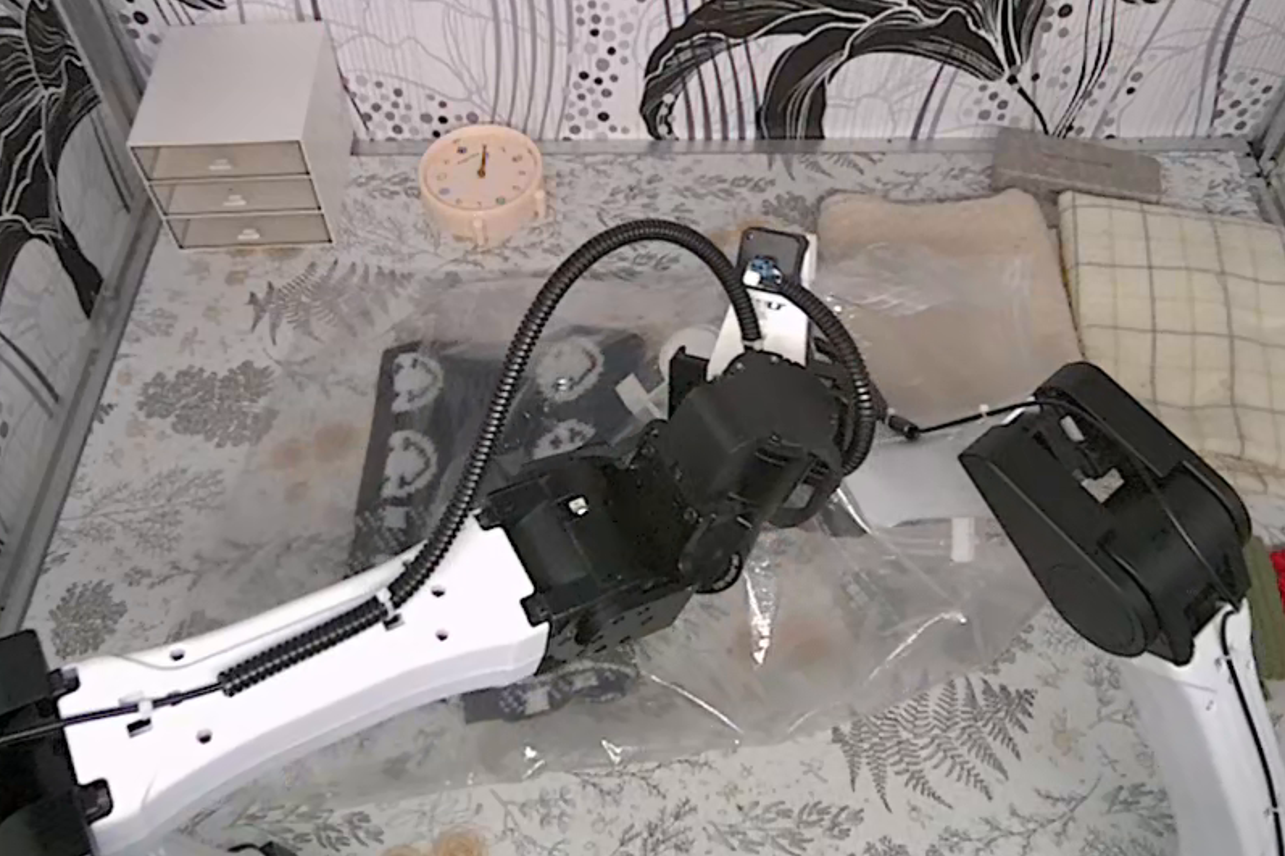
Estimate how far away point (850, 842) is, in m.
0.808
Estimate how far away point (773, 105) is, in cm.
124.0
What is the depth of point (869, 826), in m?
0.818
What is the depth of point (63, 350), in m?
1.117
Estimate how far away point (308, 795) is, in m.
0.826
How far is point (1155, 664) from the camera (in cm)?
58.5
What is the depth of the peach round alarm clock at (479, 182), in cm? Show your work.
Opposite edges: (416, 182), (542, 182)
True size ≈ 12.4 cm
Apparent size = 542 - 416 = 126 px
Focal length ≈ 1180 px
Depth = focal length * true size / apparent size = 1180 * 12.4 / 126 = 116.1 cm
